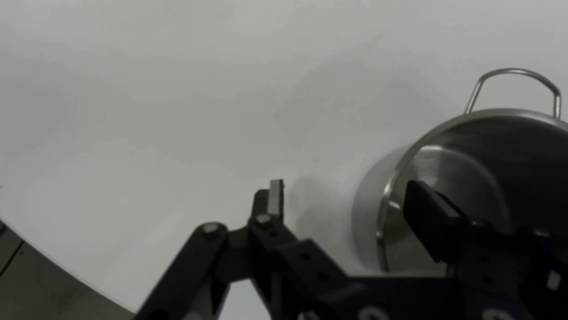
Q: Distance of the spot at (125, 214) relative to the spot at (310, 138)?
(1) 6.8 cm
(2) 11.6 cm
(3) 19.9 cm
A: (2) 11.6 cm
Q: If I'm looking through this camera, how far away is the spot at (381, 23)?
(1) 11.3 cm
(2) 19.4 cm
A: (2) 19.4 cm
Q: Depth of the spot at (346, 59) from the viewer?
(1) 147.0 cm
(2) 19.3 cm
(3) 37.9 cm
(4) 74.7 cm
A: (2) 19.3 cm
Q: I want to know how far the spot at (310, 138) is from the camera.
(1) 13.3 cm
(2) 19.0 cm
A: (2) 19.0 cm
